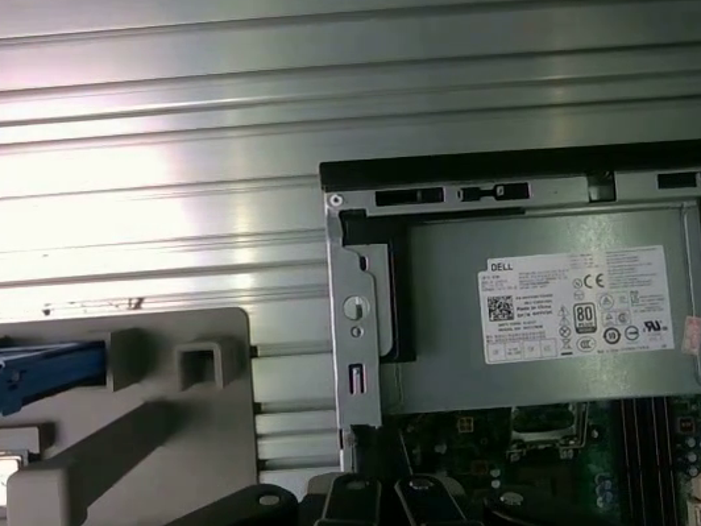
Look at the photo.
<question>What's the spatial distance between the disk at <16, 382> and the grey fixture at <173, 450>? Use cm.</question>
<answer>Roughly 14.4 cm.</answer>
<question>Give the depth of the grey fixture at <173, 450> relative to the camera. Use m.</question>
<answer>0.361 m or so.</answer>
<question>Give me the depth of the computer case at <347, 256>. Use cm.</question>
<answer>Depth: 19.8 cm.</answer>
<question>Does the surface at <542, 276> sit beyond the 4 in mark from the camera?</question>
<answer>Yes.</answer>
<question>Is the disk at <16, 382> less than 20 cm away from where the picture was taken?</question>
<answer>No.</answer>
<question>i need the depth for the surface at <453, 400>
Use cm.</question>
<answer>21.1 cm, roughly.</answer>
